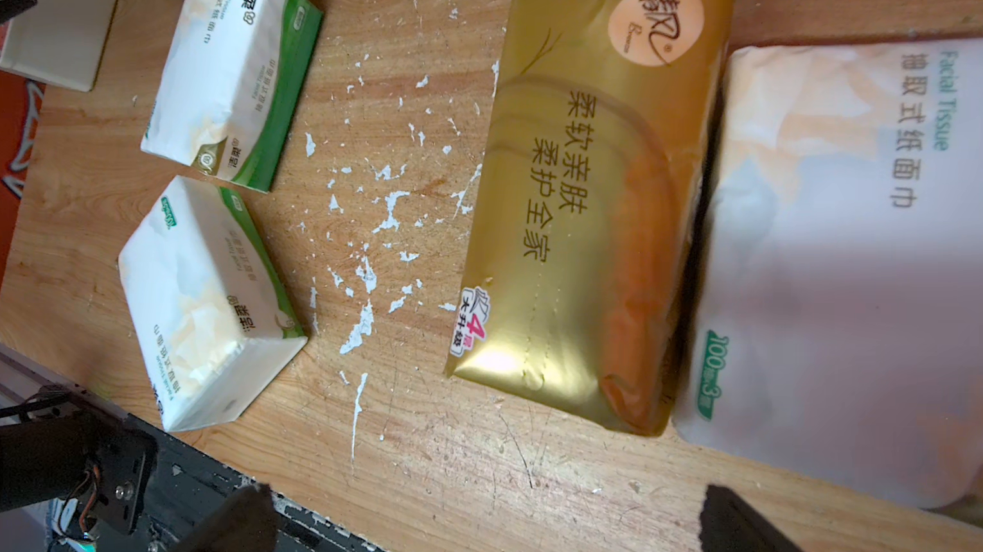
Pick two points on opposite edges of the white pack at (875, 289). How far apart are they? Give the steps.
True size ≈ 13.0 cm
Endpoints: (853, 489), (904, 42)
Apparent size = √((904 − 853)² + (489 − 42)²) = 450 px
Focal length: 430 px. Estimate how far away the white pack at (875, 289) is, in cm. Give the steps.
Distance from the camera = focal length × true size ÷ apparent size = 430 × 13.0 ÷ 450 = 12.4 cm
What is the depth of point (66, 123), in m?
0.499
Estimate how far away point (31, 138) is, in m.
0.563
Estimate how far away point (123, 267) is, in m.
0.309
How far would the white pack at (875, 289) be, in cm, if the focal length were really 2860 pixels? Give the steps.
Distance from the camera = focal length × true size ÷ apparent size = 2860 × 13.0 ÷ 450 = 82.6 cm
